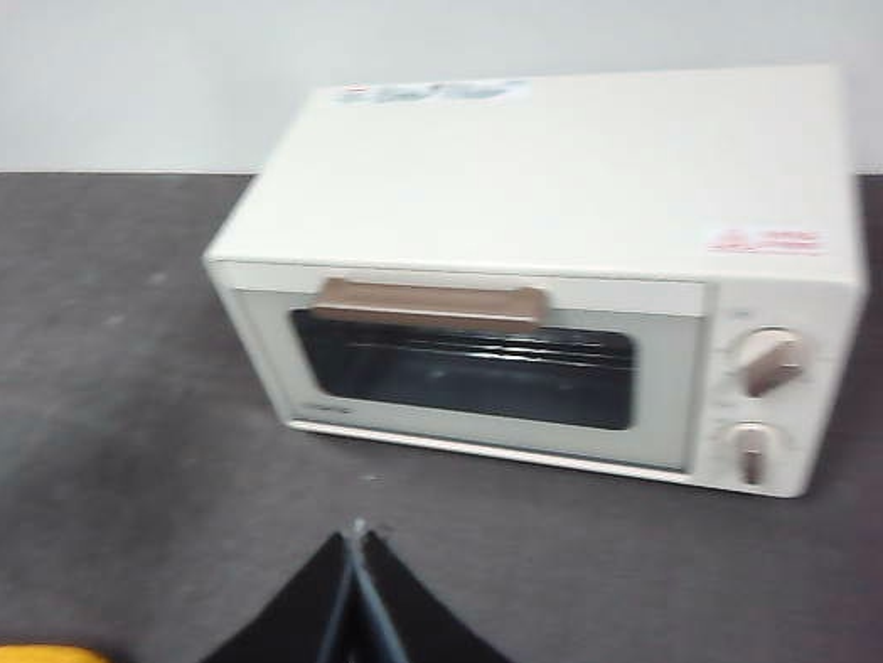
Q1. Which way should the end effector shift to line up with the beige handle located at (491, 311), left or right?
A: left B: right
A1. B

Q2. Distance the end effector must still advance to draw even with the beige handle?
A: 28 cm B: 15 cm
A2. A

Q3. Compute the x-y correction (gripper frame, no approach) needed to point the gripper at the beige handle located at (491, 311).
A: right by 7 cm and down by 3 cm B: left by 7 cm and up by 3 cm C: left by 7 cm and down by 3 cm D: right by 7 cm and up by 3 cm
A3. A

